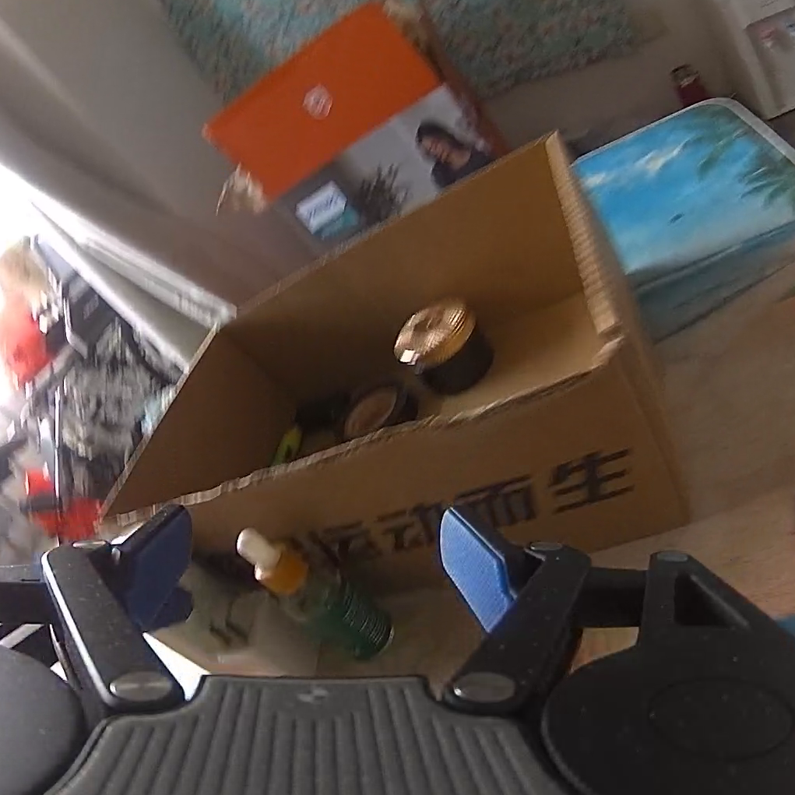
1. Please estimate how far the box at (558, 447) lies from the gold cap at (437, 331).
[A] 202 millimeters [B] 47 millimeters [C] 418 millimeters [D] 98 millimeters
A
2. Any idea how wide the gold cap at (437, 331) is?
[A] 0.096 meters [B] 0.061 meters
B
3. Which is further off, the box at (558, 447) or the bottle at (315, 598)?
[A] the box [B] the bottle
B
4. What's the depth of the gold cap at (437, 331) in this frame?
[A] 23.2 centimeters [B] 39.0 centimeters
B
